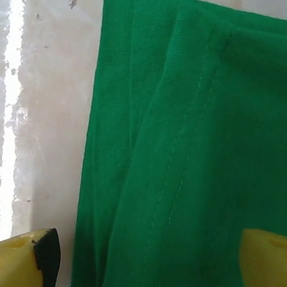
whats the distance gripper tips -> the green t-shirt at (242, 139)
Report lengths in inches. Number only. 2.0
